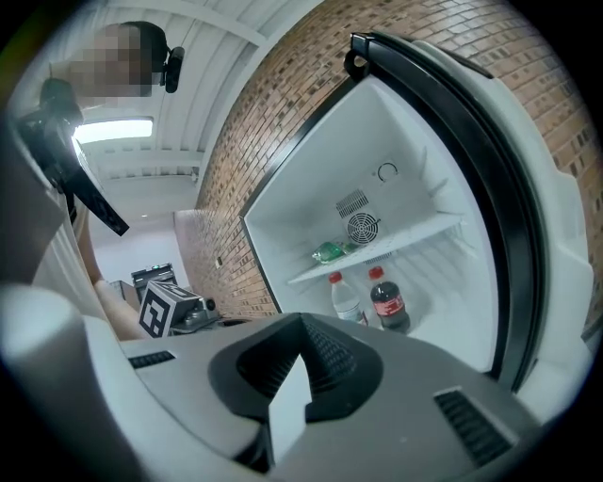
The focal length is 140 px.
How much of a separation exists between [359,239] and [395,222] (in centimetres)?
9.9

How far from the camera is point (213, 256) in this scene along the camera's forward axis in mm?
1629

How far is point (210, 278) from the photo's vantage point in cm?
192.0

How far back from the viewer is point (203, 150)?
1.416m

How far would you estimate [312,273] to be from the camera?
1.001 ft

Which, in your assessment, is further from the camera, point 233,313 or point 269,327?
point 233,313

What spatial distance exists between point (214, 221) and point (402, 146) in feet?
5.371

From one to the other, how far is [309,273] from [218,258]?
1542 millimetres

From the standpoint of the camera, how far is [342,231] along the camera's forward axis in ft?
1.297

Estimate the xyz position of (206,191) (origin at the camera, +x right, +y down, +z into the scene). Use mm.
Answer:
(-1072, -581, 1446)

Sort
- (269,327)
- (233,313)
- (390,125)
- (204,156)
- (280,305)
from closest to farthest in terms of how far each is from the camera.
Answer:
(269,327) < (390,125) < (280,305) < (204,156) < (233,313)

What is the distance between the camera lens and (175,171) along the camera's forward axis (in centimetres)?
155.4

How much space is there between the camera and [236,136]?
904 mm

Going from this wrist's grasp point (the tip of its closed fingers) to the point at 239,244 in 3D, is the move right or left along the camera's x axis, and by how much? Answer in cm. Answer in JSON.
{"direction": "left", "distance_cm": 47.5}

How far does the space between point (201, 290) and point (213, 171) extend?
2.682 m

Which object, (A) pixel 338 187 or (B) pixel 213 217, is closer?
(A) pixel 338 187

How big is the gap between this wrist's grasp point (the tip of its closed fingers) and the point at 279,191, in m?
0.244

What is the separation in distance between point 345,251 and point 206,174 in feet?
5.816

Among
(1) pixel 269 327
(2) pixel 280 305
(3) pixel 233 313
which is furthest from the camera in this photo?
(3) pixel 233 313

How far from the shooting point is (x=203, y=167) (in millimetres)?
1396

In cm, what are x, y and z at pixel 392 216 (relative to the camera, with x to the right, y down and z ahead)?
(22.1, -5.7, 29.8)

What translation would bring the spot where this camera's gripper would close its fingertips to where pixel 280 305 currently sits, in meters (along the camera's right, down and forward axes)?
(-0.037, 0.102, 0.218)

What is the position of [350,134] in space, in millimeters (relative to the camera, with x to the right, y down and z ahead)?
(83, -173, 191)

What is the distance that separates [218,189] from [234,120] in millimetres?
639

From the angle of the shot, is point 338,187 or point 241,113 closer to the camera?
point 338,187

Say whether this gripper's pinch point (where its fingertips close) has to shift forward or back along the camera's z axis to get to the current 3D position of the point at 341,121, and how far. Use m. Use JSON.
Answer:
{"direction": "forward", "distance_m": 0.058}

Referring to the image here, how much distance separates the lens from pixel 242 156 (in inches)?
35.03
